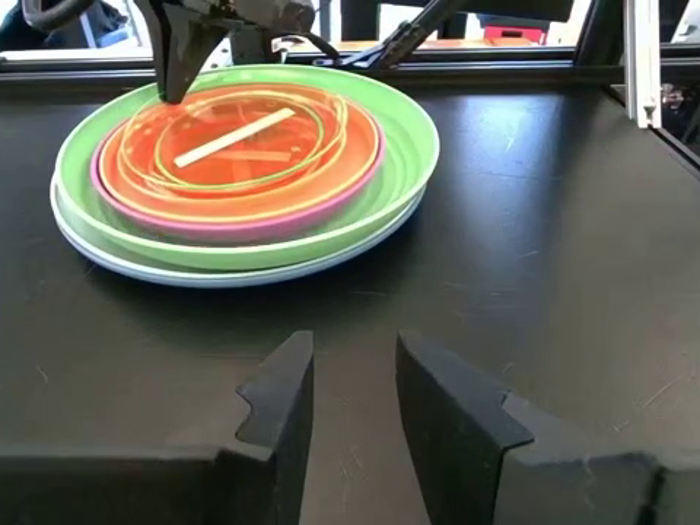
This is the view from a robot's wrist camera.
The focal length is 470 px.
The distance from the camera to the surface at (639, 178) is 38.5 centimetres.
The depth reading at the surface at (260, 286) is 28.4 centimetres.
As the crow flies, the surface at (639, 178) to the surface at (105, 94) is 52.6 centimetres.
